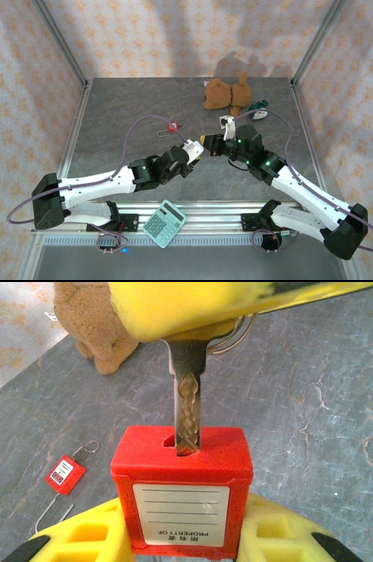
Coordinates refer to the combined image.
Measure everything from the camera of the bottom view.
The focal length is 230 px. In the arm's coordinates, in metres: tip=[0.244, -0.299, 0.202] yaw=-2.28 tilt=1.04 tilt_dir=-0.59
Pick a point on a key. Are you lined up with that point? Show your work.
Key: pixel (187, 407)
Spot straight below the gripper: (186, 507)
Gap right in the picture ≈ 0.011 m
Gap up in the picture ≈ 0.016 m
Picture right, in the arm's axes = (cos(yaw), sin(yaw)) = (cos(-2.28), sin(-2.28)) = (-0.651, -0.759)
Picture up, in the arm's axes = (-sin(yaw), cos(yaw)) = (0.759, -0.651)
Move = gap right × picture right + gap up × picture up = 0.011 × (-0.651, -0.759) + 0.016 × (0.759, -0.651) = (0.005, -0.019) m
Goal = tip + move = (0.244, -0.299) + (0.005, -0.019) = (0.249, -0.318) m
Length of the move = √(0.005² + (-0.019)²) = 0.01965 m
Lined up (within 0.02 m)? 0.01965 < 0.02, so yes
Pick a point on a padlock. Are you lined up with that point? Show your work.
Padlock: pixel (182, 481)
Spot straight below the gripper: (186, 507)
Gap right in the picture ≈ 0.007 m
Gap up in the picture ≈ -0.002 m
Picture right, in the arm's axes = (cos(yaw), sin(yaw)) = (cos(-2.28), sin(-2.28)) = (-0.651, -0.759)
Picture up, in the arm's axes = (-sin(yaw), cos(yaw)) = (0.759, -0.651)
Move = gap right × picture right + gap up × picture up = 0.007 × (-0.651, -0.759) + (-0.002) × (0.759, -0.651) = (-0.006, -0.004) m
Goal = tip + move = (0.244, -0.299) + (-0.006, -0.004) = (0.238, -0.303) m
Length of the move = √((-0.006)² + (-0.004)²) = 0.007 m
Lined up (within 0.02 m)? 0.007 < 0.02, so yes
